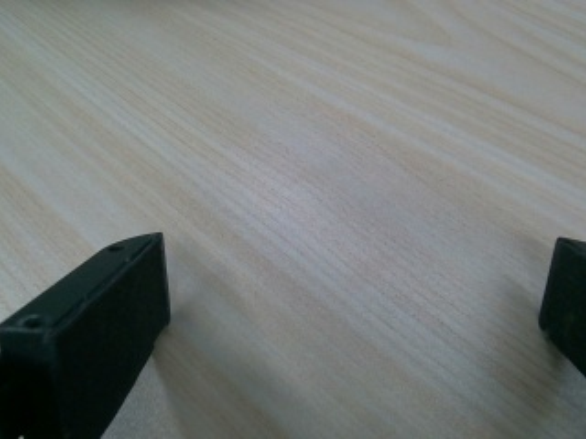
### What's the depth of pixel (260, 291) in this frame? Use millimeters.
That's 102mm.

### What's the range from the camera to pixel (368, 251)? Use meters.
The camera is 0.105m from pixel (368, 251).

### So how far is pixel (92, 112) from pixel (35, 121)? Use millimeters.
Best guess: 18mm.

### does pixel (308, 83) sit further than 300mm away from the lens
no

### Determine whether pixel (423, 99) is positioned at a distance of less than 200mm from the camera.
yes

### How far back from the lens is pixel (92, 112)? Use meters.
Around 0.132m.

